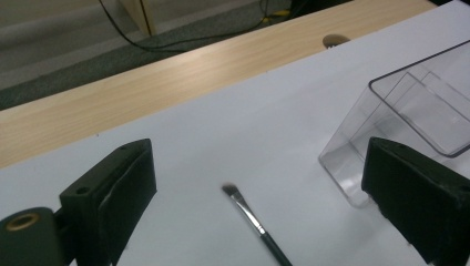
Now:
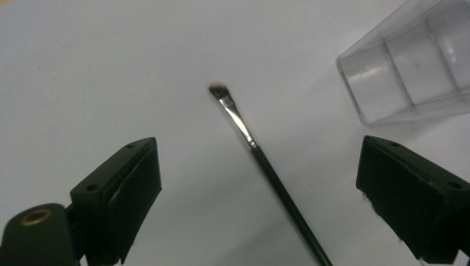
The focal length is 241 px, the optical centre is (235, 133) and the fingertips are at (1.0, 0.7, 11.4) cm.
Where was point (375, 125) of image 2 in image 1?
[363, 206]
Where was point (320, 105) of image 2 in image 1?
[313, 194]
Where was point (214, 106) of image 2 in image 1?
[227, 202]
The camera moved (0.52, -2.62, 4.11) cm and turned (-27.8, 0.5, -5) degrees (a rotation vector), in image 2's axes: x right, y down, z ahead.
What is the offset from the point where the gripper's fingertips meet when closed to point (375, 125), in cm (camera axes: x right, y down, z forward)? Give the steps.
In image 1: (363, 206)
Lens distortion: small
Without the rotation = (363, 206) rotated by (27.8, -0.5, 5) degrees = (354, 97)
Disparity in y = 97 - 125 = -28 px
Pixels from centre = 97 - 133 = -36 px
Depth = (focal length * move down - pixels from centre * move ahead) / disparity = (241 * (-2.62) - (-36) * 4.11) / (-28) = (-631.42 - (-147.96)) / (-28) = -483.46 / (-28) = 17.3 cm
Right of the camera = (x - centre x) * depth / focal length = (375 - 235) * 17.3 / 241 = 10.0 cm
Down from the camera = (y - centre y) * depth / focal length = (125 - 133) * 17.3 / 241 = -0.6 cm
Offset = (right, down, depth) - fingertips = (10.0, -0.6, 17.3) - (1.0, 0.7, 11.4) = (9.0, -1.3, 5.9) cm
Between the fingers? no
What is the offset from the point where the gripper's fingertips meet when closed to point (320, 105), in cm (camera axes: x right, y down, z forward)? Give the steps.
In image 1: (313, 194)
Lens distortion: small
Without the rotation = (313, 194) rotated by (27.8, -0.5, 5) degrees = (310, 81)
Disparity in y = 81 - 105 = -24 px
Pixels from centre = 81 - 133 = -52 px
Depth = (focal length * move down - pixels from centre * move ahead) / disparity = (241 * (-2.62) - (-52) * 4.11) / (-24) = (-631.42 - (-213.72)) / (-24) = -417.7 / (-24) = 17.4 cm
Right of the camera = (x - centre x) * depth / focal length = (320 - 235) * 17.4 / 241 = 6.1 cm
Down from the camera = (y - centre y) * depth / focal length = (105 - 133) * 17.4 / 241 = -2.0 cm
Offset = (right, down, depth) - fingertips = (6.1, -2.0, 17.4) - (1.0, 0.7, 11.4) = (5.1, -2.7, 6.0) cm
Between the fingers? no
